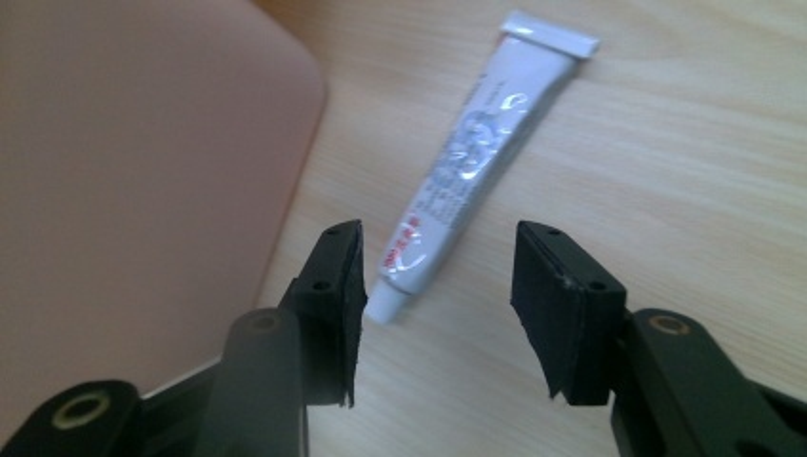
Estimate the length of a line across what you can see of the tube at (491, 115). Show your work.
Physical size ≈ 11.4 cm
Endpoints: (381, 271), (557, 24)
Size in pixels = √((557 - 381)² + (271 - 24)²) = 303 px
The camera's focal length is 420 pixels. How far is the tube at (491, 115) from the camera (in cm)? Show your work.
Depth = focal length · physical size / size in pixels = 420 · 11.4 / 303 = 15.8 cm
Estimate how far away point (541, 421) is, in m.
0.169
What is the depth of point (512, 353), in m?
0.172
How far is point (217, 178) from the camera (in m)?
0.145
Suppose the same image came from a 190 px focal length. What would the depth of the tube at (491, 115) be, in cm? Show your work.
Depth = focal length · physical size / size in pixels = 190 · 11.4 / 303 = 7.1 cm
